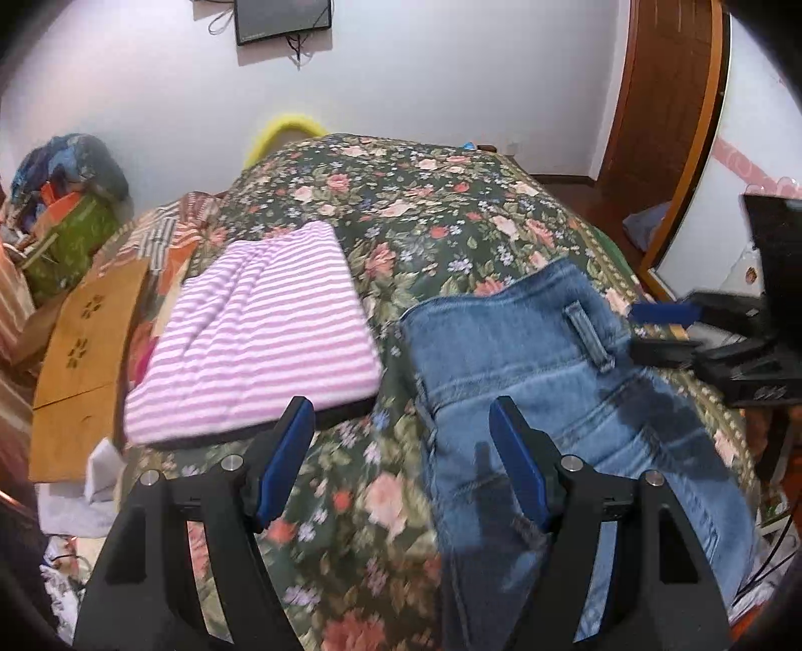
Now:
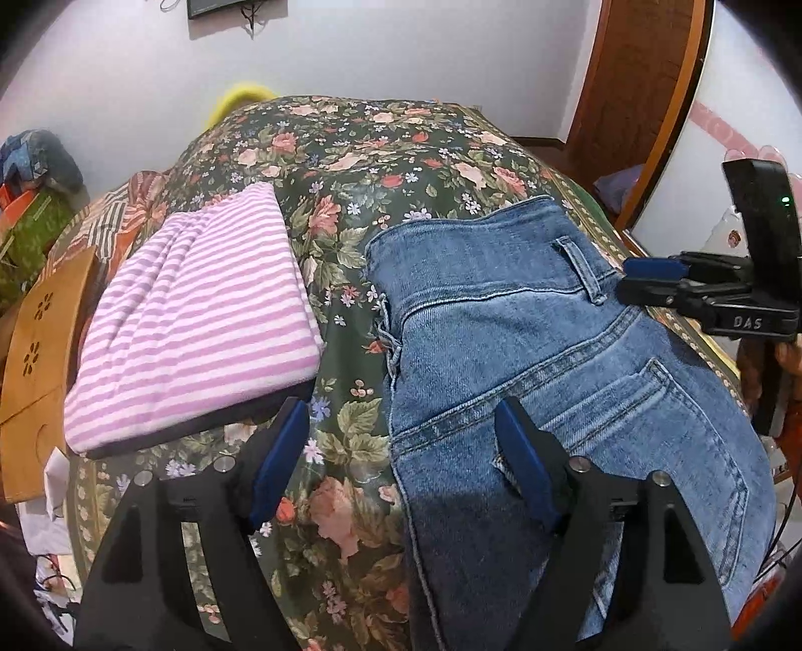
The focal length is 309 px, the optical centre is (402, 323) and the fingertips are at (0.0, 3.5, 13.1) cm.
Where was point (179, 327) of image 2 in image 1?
[255, 345]
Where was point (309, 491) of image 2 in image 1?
[367, 484]
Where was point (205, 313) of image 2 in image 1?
[280, 336]
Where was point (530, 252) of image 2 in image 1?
[542, 323]
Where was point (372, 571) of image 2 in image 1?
[414, 545]
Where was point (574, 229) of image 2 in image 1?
[588, 287]
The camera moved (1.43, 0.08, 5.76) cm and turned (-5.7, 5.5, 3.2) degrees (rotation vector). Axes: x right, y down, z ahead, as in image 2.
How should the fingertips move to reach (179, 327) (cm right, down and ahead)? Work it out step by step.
Match in image 1: (255, 345)
Lens distortion: too large to triangulate
Depth ≈ 20.6 cm
Right of the camera ≈ -18.4 cm
Down from the camera ≈ 0.3 cm
Offset = (right, down, depth) - fingertips = (-18.4, 0.3, 20.6) - (0.0, 3.5, 13.1) = (-18.4, -3.2, 7.5) cm
Would closing now pinch that exact spot? no
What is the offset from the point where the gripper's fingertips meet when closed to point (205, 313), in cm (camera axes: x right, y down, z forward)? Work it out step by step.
Match in image 1: (280, 336)
Lens distortion: too large to triangulate
Depth ≈ 21.4 cm
Right of the camera ≈ -15.9 cm
Down from the camera ≈ -0.8 cm
Offset = (right, down, depth) - fingertips = (-15.9, -0.8, 21.4) - (0.0, 3.5, 13.1) = (-15.9, -4.3, 8.3) cm
Would closing now pinch that exact spot? no
